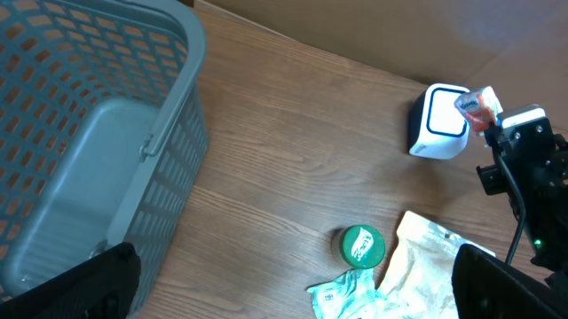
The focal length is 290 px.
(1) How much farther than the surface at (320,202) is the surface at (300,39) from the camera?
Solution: 12.3 cm
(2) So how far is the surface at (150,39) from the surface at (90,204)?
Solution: 31.9 cm
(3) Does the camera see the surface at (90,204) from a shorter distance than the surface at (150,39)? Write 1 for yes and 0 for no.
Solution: 0
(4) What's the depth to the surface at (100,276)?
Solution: 7.6 cm
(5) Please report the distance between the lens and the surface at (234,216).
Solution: 52.1 cm
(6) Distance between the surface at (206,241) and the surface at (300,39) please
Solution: 47.9 cm
